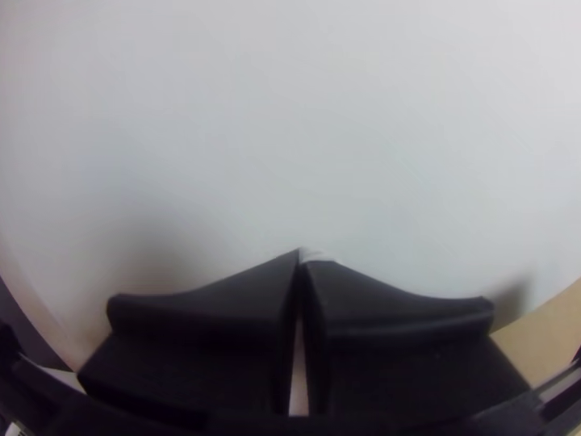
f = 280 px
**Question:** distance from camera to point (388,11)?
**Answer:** That's 0.24 m.

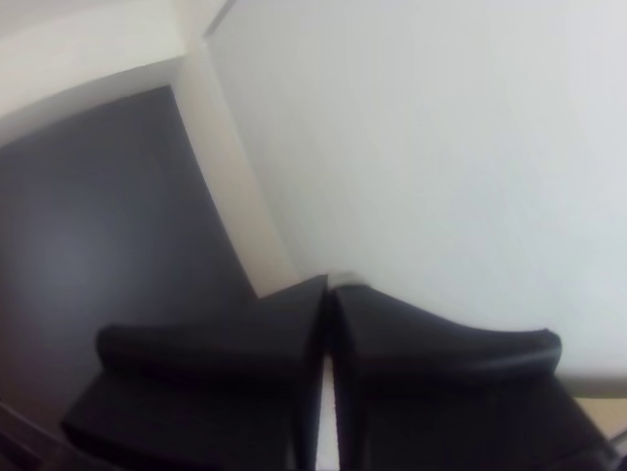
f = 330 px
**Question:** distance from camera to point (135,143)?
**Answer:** That's 1.49 m.

